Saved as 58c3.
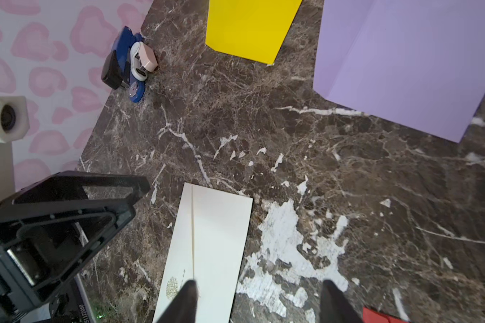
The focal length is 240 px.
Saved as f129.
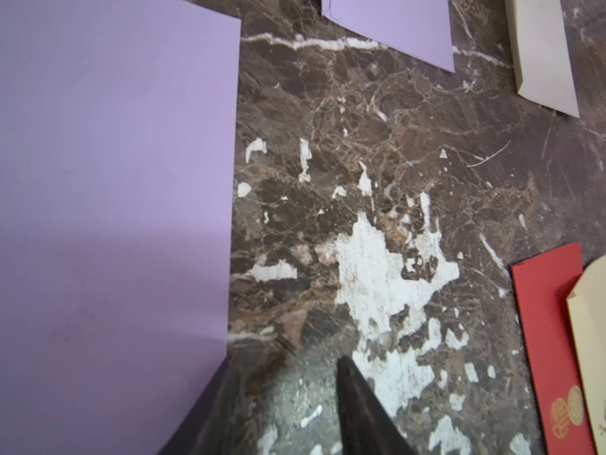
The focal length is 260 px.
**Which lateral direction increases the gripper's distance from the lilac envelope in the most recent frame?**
Right.

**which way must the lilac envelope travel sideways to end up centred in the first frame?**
Left.

